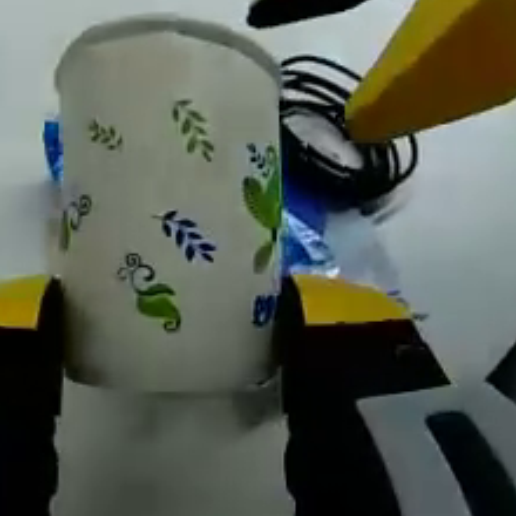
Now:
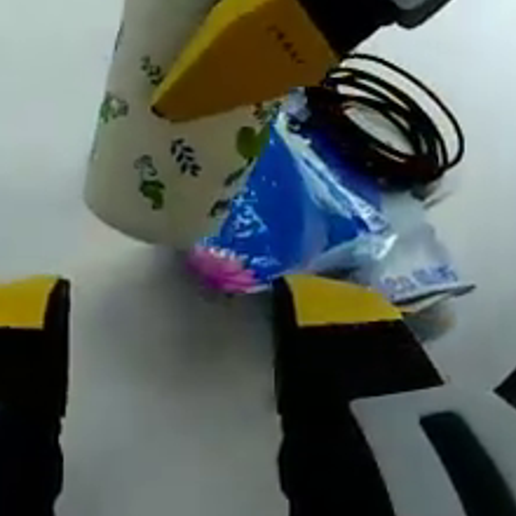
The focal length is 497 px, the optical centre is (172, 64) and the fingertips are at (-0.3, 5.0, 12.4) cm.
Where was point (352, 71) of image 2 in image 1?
[299, 74]
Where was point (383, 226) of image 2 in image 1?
[325, 253]
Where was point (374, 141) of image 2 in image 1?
[315, 155]
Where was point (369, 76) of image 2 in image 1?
[316, 79]
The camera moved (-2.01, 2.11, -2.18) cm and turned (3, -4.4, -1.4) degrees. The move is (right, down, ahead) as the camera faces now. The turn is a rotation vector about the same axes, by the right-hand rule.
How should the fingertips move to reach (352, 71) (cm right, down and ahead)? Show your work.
Same point in image 1: (299, 74)
Lens distortion: small
Corrected for the turn = (299, 74) rotated by (-3, 4.4, 1.4) degrees = (340, 104)
Shift in y = 104 - 71 = 33 px
Pixels from centre = 104 - 64 = 40 px
Depth = (focal length * move down - pixels from centre * move ahead) / shift = (497 * 2.11 - 40 * (-2.18)) / 33 = (1048.67 - (-87.2)) / 33 = 1135.87 / 33 = 34.4 cm
Right of the camera ≈ 13.1 cm
Down from the camera ≈ 0.5 cm
Offset = (right, down, depth) - fingertips = (13.1, 0.5, 34.4) - (-0.3, 5.0, 12.4) = (13.4, -4.5, 22.0) cm
Would closing now pinch that exact spot? no
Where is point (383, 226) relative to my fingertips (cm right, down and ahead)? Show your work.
Same point in image 1: (325, 253)
Lens distortion: significant, but it mostly cancels in the depth
Corrected for the turn = (325, 253) rotated by (-3, 4.4, 1.4) degrees = (367, 293)
Shift in y = 293 - 226 = 67 px
Pixels from centre = 293 - 64 = 229 px
Depth = (focal length * move down - pixels from centre * move ahead) / shift = (497 * 2.11 - 229 * (-2.18)) / 67 = (1048.67 - (-499.22)) / 67 = 1547.89 / 67 = 23.1 cm
Right of the camera ≈ 10.9 cm
Down from the camera ≈ 8.4 cm
Offset = (right, down, depth) - fingertips = (10.9, 8.4, 23.1) - (-0.3, 5.0, 12.4) = (11.2, 3.4, 10.7) cm
Would closing now pinch that exact spot? no
